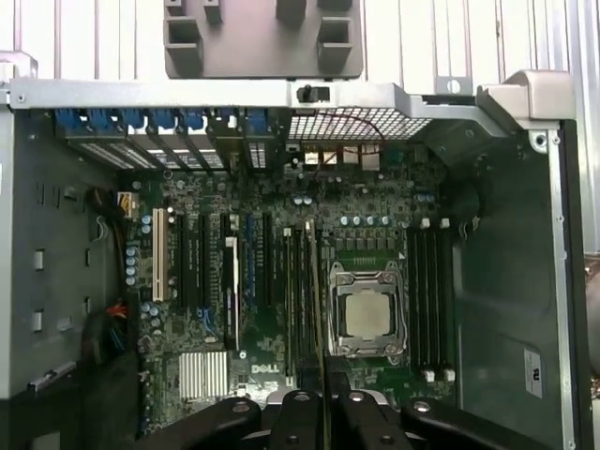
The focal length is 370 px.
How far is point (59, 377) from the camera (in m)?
0.246
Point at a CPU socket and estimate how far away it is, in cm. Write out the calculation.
Position in the image: (367, 325)
Endpoints: (366, 272), (368, 357)
Size in the image = √((368 - 366)² + (357 - 272)²) = 85 px
Actual size ≈ 8.2 cm
Depth = focal length · actual size / size in the image = 370 · 8.2 / 85 = 35.7 cm
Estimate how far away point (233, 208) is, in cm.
36.3
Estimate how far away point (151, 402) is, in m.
0.346
